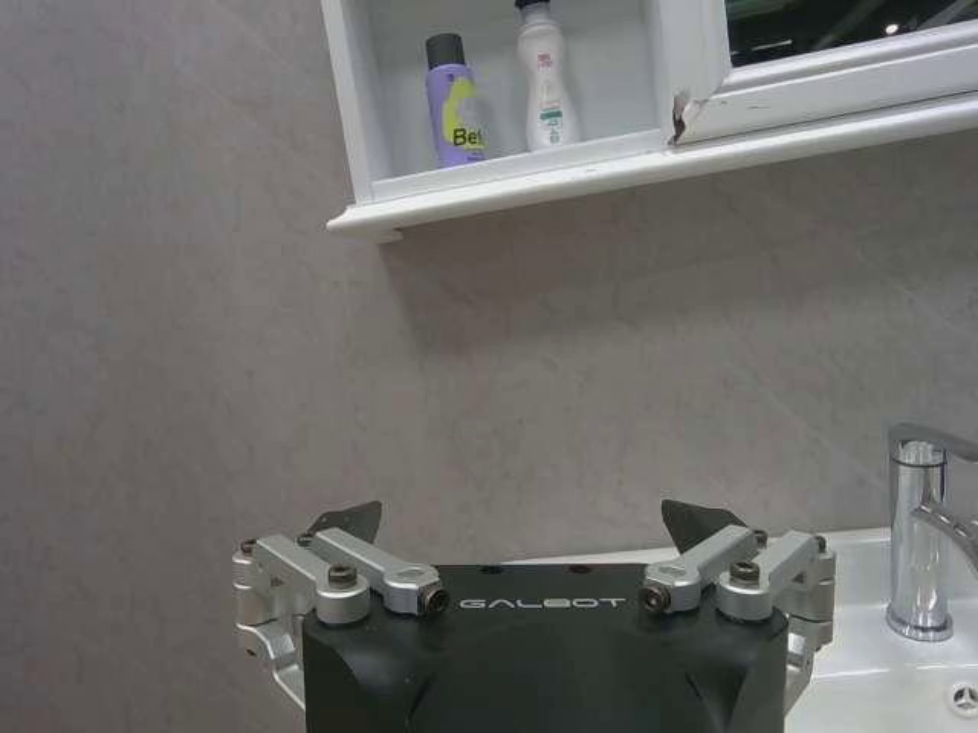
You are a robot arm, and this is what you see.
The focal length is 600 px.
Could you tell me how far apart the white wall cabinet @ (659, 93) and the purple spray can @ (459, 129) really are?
18.3 cm.
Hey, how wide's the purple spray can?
4.1 cm.
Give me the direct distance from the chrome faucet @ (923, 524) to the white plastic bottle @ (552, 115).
48.4 cm.
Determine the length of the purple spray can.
11.2 cm.
